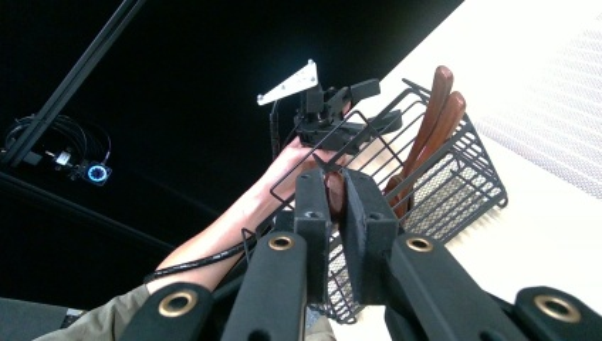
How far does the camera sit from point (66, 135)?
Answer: Approx. 1007 mm.
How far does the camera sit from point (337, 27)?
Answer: Approx. 1083 mm.
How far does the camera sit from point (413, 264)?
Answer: Approx. 61 mm.
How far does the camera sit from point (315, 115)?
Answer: Approx. 387 mm.
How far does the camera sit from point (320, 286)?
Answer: Approx. 78 mm.
